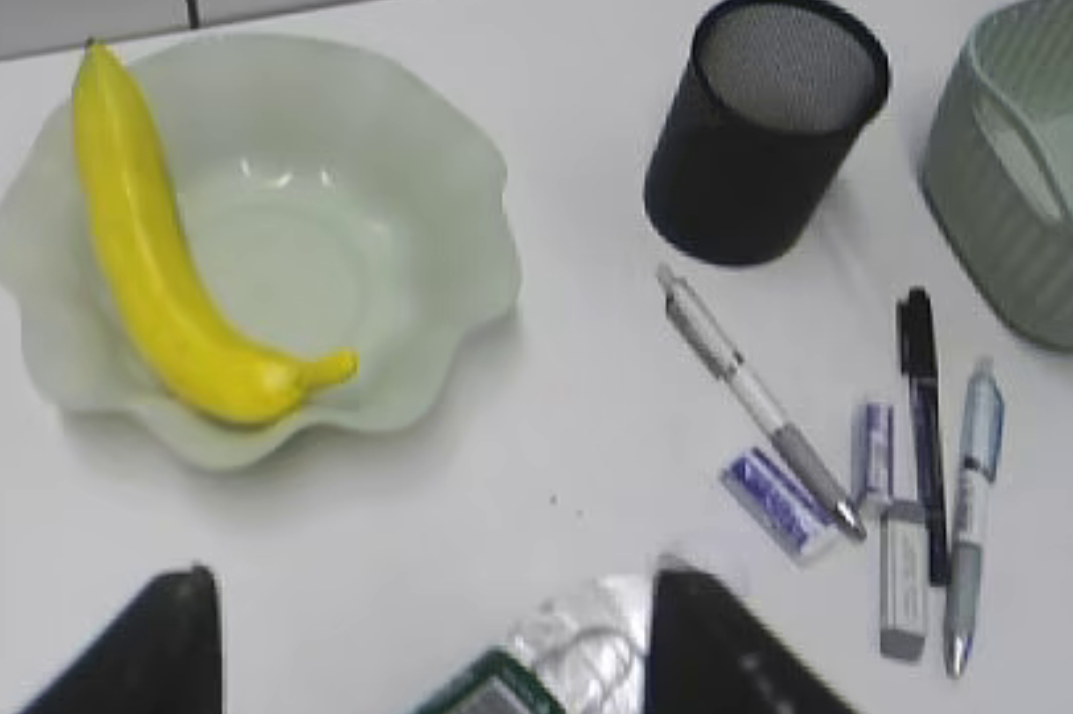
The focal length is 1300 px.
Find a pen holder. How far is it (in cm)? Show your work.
Location: (767, 128)
Endpoints: (671, 100), (844, 158)
Apparent size = sqrt((844 - 671)^2 + (158 - 100)^2) = 182 px
Physical size ≈ 7.3 cm
Distance from the camera = focal length * physical size / apparent size = 1300 * 7.3 / 182 = 52.1 cm
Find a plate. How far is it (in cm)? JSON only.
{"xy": [445, 297], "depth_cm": 55.3}
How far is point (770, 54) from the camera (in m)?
0.548
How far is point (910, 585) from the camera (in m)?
0.513
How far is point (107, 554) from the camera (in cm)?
51.3
